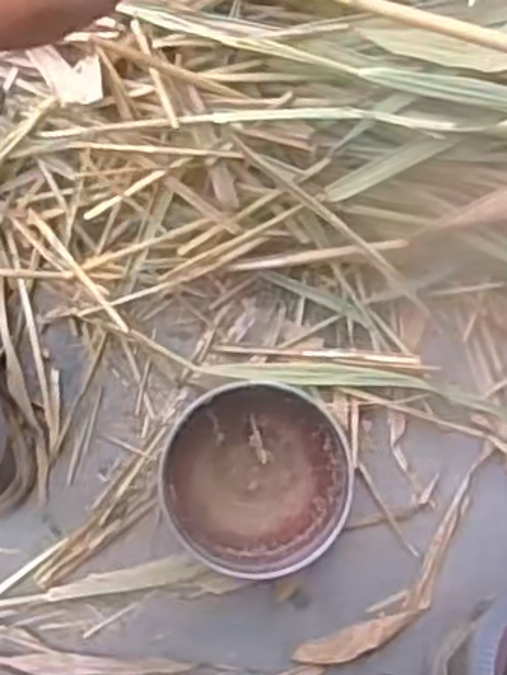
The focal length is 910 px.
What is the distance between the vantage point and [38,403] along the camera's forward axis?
82.3cm

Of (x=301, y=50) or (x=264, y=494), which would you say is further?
(x=264, y=494)

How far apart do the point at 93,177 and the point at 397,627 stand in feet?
1.580

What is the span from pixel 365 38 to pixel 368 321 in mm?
257

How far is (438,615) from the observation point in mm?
834

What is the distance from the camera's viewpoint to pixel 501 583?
82.9cm

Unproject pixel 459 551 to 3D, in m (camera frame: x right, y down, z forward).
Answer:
(0.189, 0.197, 0.838)

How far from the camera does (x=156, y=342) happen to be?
32.19 inches

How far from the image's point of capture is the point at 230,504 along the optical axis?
821 mm

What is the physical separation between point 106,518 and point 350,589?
0.232 m

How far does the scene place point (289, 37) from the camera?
0.681 metres

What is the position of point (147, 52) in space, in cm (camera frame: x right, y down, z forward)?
(-8.0, -21.6, 68.1)

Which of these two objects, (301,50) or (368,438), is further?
(368,438)

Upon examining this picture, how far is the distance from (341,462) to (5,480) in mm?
291

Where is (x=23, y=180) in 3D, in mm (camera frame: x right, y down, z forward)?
(-203, -139, 797)

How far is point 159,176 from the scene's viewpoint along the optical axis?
28.32 inches

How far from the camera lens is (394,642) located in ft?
2.711

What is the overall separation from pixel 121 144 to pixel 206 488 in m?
0.316

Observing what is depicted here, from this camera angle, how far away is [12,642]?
823 millimetres

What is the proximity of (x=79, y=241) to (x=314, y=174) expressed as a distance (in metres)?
0.217
